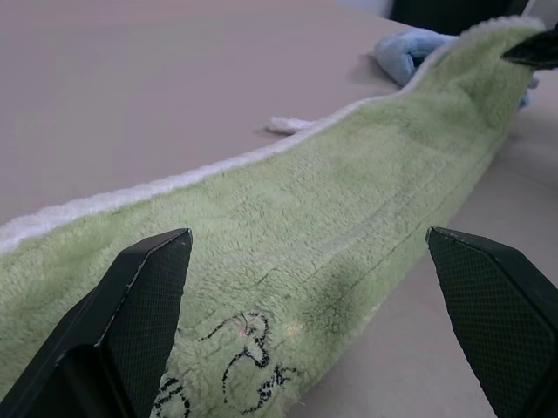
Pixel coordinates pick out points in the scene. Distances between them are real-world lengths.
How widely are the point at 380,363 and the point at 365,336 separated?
0.038ft

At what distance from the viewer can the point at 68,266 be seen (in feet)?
0.411

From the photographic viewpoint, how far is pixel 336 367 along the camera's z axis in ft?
0.432

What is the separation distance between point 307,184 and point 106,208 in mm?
103

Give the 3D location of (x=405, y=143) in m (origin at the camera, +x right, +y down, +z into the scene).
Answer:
(0.089, -0.048, 0.242)

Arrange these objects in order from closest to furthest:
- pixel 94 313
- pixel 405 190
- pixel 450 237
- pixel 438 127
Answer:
pixel 94 313
pixel 450 237
pixel 405 190
pixel 438 127

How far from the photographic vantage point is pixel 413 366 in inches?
5.38

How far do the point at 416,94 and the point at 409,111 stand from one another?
0.129 ft

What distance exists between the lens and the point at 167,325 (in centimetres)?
8.2

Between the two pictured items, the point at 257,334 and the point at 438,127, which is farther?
the point at 438,127

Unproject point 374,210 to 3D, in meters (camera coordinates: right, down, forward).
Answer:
(0.051, 0.000, 0.183)

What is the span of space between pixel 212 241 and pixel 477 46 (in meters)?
0.284

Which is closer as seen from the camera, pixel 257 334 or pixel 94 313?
pixel 94 313

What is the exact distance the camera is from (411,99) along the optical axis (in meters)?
0.282

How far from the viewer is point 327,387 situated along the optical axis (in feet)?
0.415

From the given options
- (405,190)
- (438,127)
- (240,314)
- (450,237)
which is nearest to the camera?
(450,237)

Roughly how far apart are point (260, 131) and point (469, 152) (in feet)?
0.509

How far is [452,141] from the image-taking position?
0.834ft

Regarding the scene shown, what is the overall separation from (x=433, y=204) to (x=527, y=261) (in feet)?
0.441

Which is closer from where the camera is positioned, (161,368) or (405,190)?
(161,368)

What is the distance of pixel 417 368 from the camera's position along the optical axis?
0.136m

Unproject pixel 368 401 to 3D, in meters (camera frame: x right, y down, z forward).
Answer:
(0.033, 0.071, 0.125)

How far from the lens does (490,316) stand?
7.3cm
